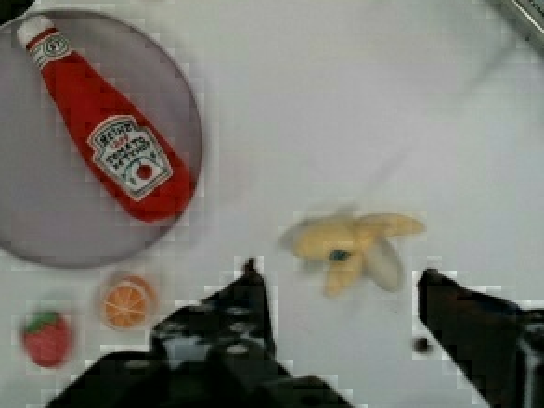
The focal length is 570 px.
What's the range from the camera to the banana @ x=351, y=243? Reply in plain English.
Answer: Maybe 0.578 m.
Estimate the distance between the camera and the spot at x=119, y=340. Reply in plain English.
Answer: About 0.574 m from the camera.
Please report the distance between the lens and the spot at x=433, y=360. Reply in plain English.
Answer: It's about 0.596 m away.
